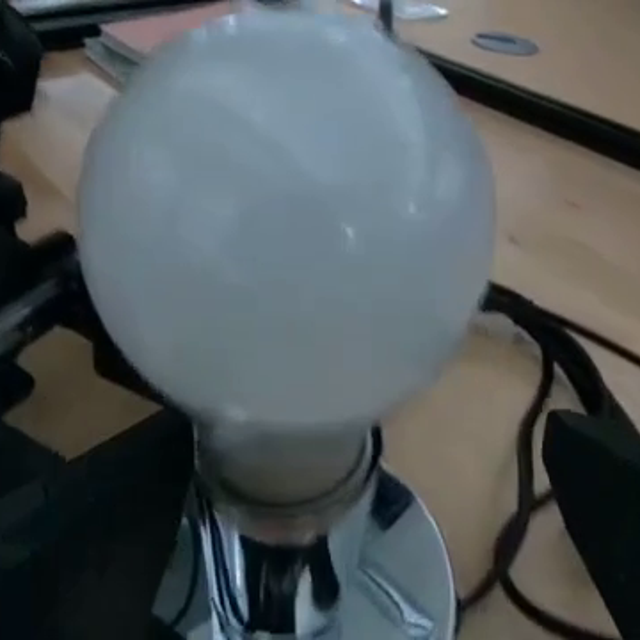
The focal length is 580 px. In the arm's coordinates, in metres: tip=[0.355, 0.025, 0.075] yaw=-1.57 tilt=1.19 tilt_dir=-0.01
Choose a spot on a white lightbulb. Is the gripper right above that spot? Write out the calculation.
White lightbulb: at (287, 232)
Going straight down, the gripper lands at: (374, 421)
Gap right in the picture ≈ -0.016 m
Gap up in the picture ≈ -0.009 m, after correcting for the viewing angle (in raw pixels, the point is above the landing spot)
Picture right, in the arm's axes = (cos(yaw), sin(yaw)) = (cos(-1.57), sin(-1.57)) = (0.001, -1.000)
Picture up, in the arm's axes = (-sin(yaw), cos(yaw)) = (1.000, 0.001)
Move = gap right × picture right + gap up × picture up = -0.016 × (0.001, -1.000) + (-0.009) × (1.000, 0.001) = (-0.009, 0.016) m
Goal = tip + move = (0.355, 0.025) + (-0.009, 0.016) = (0.346, 0.041) m
Length of the move = √((-0.009)² + 0.016²) = 0.018 m
Lined up (within 0.02 m)? 0.018 < 0.02, so yes
